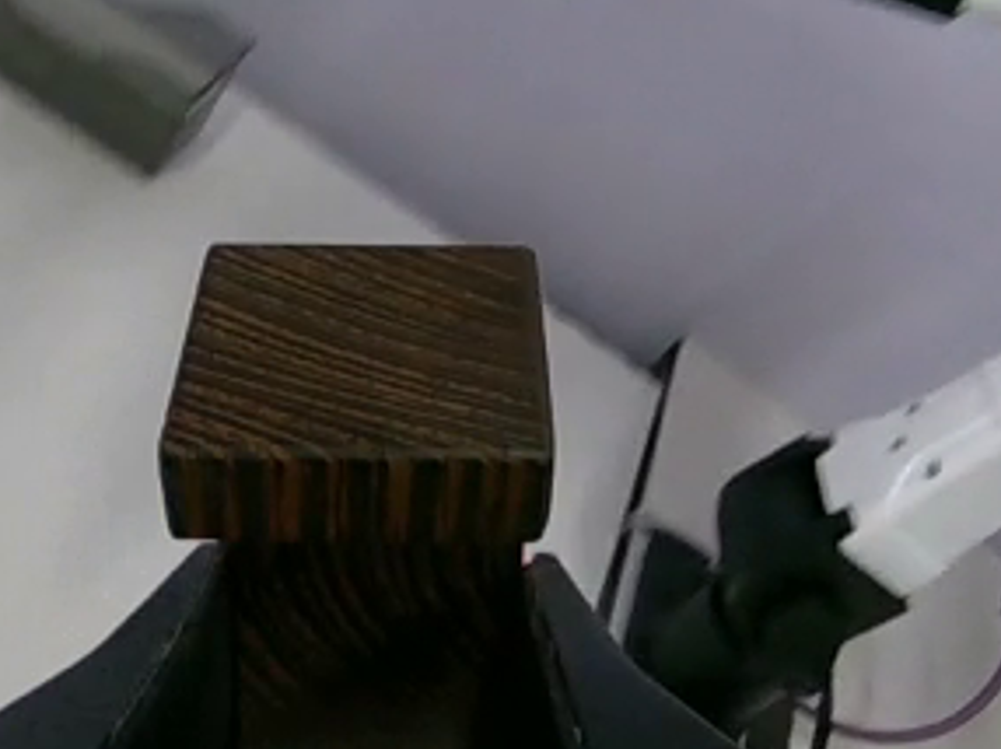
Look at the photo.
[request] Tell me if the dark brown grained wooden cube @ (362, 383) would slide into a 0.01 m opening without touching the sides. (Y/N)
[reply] N
